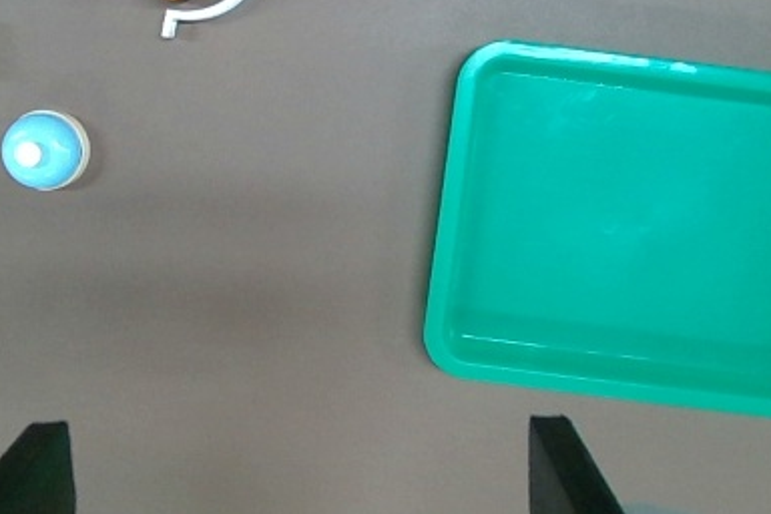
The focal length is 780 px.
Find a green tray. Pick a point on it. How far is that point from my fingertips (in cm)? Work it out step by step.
Where the fingertips would meet: pixel (300, 432), depth ≈ 16.4 cm
Green tray: pixel (657, 227), depth ≈ 61.2 cm
Forward = object depth − fingertip depth = 61.2 − 16.4 = 44.8 cm
Right of the fingertips ≈ 25.2 cm
Down from the fingertips ≈ 0.2 cm
Total distance = √(forward² + right² + down²) = √(44.8² + 25.2² + 0.2²) = 51.4 cm
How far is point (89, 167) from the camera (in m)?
0.625
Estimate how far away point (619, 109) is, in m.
0.604
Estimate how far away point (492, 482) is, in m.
0.640
